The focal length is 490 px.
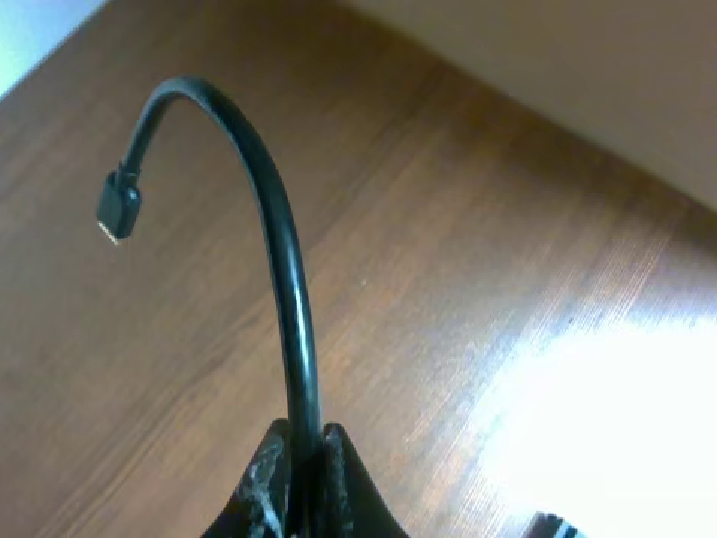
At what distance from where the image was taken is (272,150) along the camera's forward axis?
0.538 metres

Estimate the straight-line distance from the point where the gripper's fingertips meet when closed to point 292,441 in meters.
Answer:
0.013

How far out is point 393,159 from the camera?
54.1 cm

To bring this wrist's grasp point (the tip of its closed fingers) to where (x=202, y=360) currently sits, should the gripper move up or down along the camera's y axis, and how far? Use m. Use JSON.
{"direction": "down", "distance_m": 0.055}

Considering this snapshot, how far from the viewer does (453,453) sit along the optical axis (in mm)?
451

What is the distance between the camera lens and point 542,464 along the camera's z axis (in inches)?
17.88

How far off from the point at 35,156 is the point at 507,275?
21.20 inches

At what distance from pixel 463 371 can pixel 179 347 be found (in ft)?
0.909

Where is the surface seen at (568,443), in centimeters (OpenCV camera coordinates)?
(19.1, 15.9, 46.1)

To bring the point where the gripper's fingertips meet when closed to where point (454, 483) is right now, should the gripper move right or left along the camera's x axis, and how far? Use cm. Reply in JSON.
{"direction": "right", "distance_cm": 9.5}

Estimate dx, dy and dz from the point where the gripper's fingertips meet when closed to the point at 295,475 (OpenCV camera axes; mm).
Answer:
(-2, 0, -15)

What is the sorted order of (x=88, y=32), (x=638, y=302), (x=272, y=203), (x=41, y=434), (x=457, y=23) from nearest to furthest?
(x=272, y=203), (x=41, y=434), (x=638, y=302), (x=457, y=23), (x=88, y=32)

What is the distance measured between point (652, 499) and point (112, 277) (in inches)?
21.72

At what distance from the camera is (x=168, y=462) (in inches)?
17.02

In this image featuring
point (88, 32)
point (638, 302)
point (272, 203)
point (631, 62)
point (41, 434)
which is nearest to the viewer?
point (272, 203)

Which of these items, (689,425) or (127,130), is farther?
(127,130)

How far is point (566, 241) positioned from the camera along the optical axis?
522mm

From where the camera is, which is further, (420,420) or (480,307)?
(480,307)

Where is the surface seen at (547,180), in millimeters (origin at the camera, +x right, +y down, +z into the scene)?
(203, -96, 543)

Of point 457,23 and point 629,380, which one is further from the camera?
point 457,23

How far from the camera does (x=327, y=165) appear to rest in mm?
535

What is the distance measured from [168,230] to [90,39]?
0.950ft

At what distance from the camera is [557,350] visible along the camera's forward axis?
487mm

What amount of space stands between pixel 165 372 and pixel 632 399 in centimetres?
44.5

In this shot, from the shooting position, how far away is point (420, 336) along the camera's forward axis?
0.482 metres

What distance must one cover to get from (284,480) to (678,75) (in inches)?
20.31

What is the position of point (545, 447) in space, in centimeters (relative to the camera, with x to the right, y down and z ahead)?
(17.0, 16.3, 45.8)
